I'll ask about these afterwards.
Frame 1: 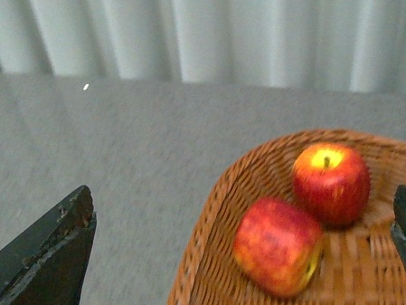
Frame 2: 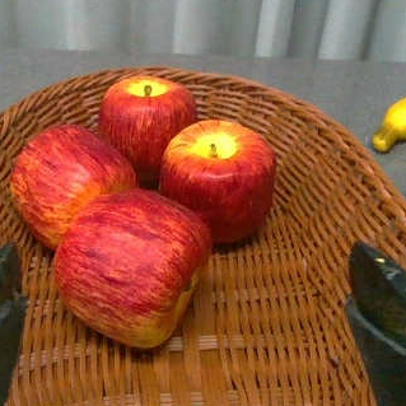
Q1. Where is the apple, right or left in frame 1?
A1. right

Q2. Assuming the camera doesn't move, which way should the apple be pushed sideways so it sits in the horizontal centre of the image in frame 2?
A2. right

